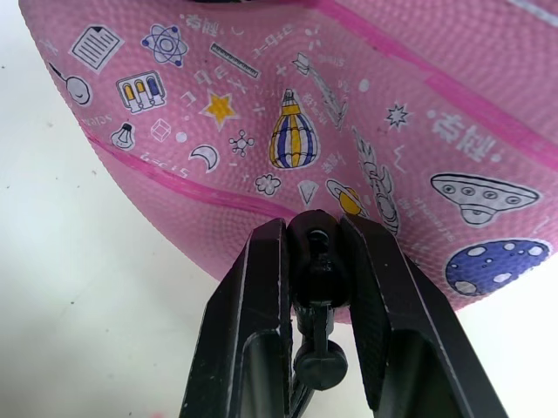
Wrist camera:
Operator: Distance of the surface at (x=531, y=32) from the lens?
(A) 129 millimeters
(B) 612 millimeters
(C) 281 millimeters
(D) 59 millimeters
Robot: (D) 59 millimeters
Operator: From where this photo was taken, how far away is the surface at (x=528, y=117)?
(A) 26 millimeters
(B) 16 millimeters
(C) 62 millimeters
(D) 40 millimeters
Robot: (C) 62 millimeters
Operator: Tell me the distance from the camera to the surface at (x=442, y=26).
(A) 64 millimeters
(B) 137 millimeters
Robot: (A) 64 millimeters
Operator: For this photo, is the surface at (x=64, y=270) or the surface at (x=232, y=101) closer to the camera?
(A) the surface at (x=64, y=270)
(B) the surface at (x=232, y=101)
Robot: (B) the surface at (x=232, y=101)
Operator: How far does the surface at (x=117, y=168) lie from the point of view of this shot?
(A) 26 millimeters
(B) 105 millimeters
(C) 41 millimeters
(D) 66 millimeters
Robot: (B) 105 millimeters
Operator: What's the depth to the surface at (x=109, y=62)?
(A) 93 millimeters
(B) 49 millimeters
Robot: (A) 93 millimeters
